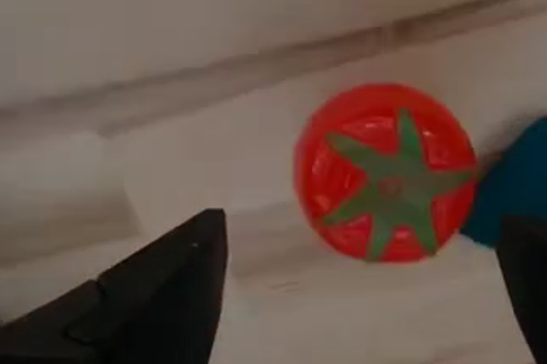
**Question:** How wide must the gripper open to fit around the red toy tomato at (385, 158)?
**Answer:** 5.2 cm.

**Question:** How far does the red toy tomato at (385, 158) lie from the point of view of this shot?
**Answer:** 15.0 cm.

